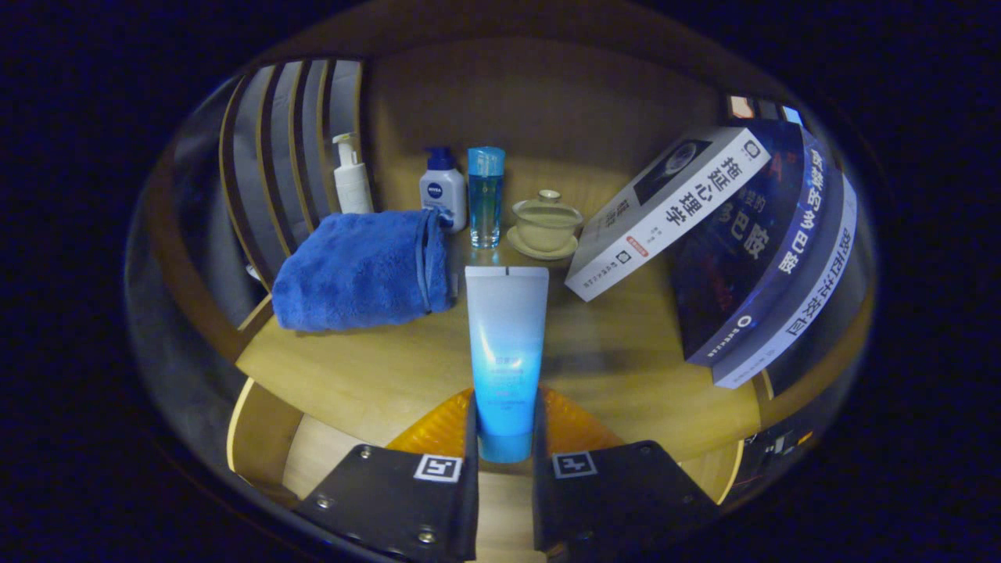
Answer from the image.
In a re-render with exponential distance fog, which would show weaker contrast, the tube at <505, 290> or the small white bottle at <443, 182>?
Answer:
the small white bottle
A rope from the camera is just long enough to reach the small white bottle at <443, 182>. Would it reach the tube too?
Answer:
yes
